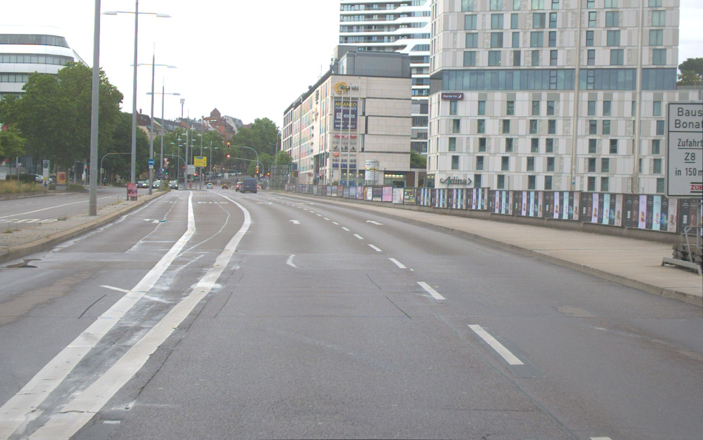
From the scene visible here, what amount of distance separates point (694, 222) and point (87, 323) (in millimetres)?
19147

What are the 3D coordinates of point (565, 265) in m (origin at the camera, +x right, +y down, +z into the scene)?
(4.05, 0.93, 23.49)

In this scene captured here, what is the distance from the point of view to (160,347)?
11.4 metres

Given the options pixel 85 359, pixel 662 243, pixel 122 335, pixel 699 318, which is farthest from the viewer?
pixel 662 243

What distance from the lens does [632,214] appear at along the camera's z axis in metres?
33.5

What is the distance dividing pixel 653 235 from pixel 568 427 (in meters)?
24.9

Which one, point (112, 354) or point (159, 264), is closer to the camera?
point (112, 354)

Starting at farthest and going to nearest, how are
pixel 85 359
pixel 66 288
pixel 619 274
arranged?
1. pixel 619 274
2. pixel 66 288
3. pixel 85 359

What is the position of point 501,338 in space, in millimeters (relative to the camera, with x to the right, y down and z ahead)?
(1481, 1193, 12240)

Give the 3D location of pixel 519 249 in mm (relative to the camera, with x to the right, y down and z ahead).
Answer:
(3917, 782, 28948)

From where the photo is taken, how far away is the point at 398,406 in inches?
337

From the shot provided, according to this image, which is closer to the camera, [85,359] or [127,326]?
[85,359]

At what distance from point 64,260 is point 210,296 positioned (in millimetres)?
7461

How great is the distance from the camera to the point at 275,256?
2509 cm

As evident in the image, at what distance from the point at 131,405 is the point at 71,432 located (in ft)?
3.19

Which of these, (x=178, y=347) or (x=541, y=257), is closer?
(x=178, y=347)

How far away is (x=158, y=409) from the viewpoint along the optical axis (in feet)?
27.7

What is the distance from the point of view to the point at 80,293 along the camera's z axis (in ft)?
54.2

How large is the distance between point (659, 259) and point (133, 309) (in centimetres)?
1225

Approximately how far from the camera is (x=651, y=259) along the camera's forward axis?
2368 centimetres

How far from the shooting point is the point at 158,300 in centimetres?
1625

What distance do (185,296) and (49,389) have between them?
737cm

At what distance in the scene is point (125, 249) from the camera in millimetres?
27181
